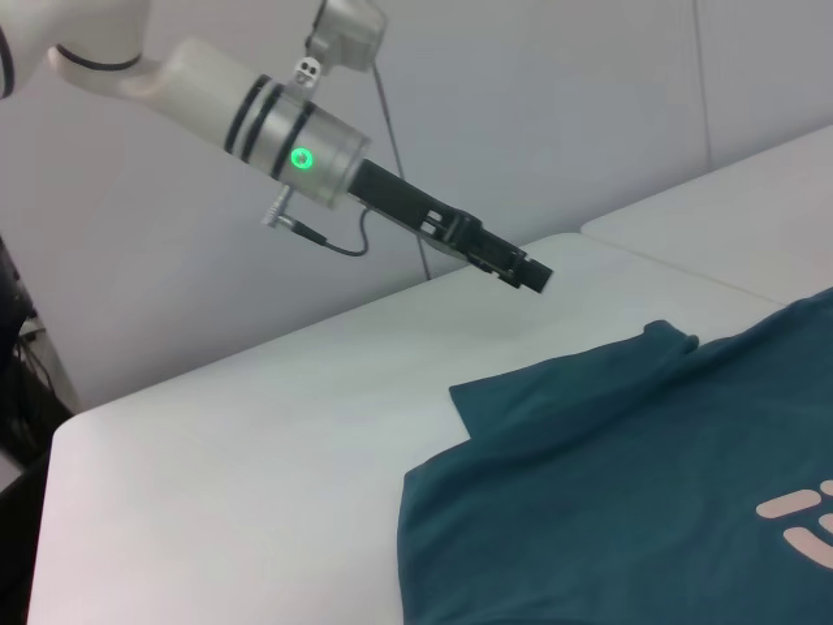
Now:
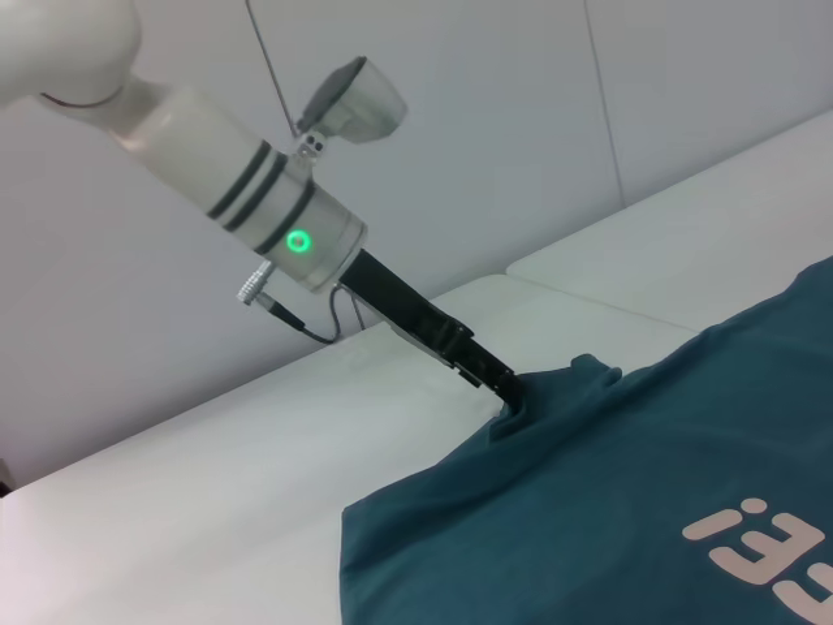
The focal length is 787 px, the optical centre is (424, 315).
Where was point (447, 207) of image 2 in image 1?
[523, 160]
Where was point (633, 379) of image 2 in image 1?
[711, 349]
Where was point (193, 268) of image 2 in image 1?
[265, 208]
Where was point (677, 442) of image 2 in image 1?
[755, 416]
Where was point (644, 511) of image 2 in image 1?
[716, 484]
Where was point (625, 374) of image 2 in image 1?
[702, 343]
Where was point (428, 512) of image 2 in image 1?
[488, 467]
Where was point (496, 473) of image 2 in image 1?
[560, 433]
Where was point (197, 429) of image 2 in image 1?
[260, 367]
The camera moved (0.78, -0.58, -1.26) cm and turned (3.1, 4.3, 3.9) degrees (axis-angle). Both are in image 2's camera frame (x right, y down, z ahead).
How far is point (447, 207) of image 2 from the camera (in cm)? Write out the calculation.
Match in image 1: (523, 160)
Lens distortion: small
Corrected for the turn = (523, 160) rotated by (-3.1, -4.3, -3.9) degrees = (454, 200)
Shift in x = 454 - 447 = 7 px, too small to triangulate
Depth by eye ≈ 91.8 cm
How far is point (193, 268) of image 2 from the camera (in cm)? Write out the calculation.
Match in image 1: (265, 208)
Lens distortion: small
Corrected for the turn = (265, 208) rotated by (-3.1, -4.3, -3.9) degrees = (198, 263)
Shift in x = 198 - 193 = 5 px, too small to triangulate
Depth by eye ≈ 81.8 cm
